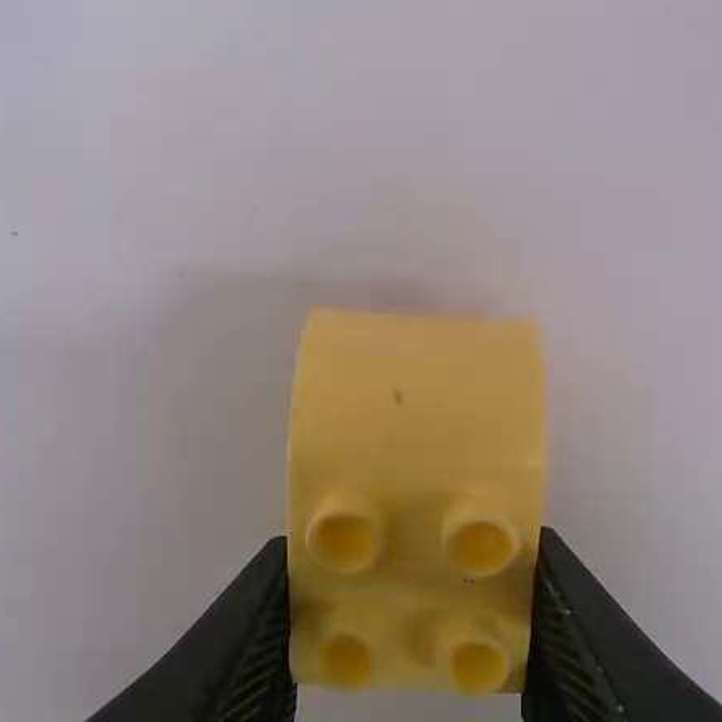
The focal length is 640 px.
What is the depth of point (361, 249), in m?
0.11
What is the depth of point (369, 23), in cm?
10.8
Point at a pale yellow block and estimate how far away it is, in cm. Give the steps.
Position in the image: (417, 440)
Opposite edges: (407, 687), (422, 317)
Apparent span = √((422 − 407)² + (687 − 317)²) = 370 px
Physical span ≈ 5.0 cm
Depth = focal length × physical span / apparent span = 640 × 5.0 / 370 = 8.6 cm
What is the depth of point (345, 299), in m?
0.11
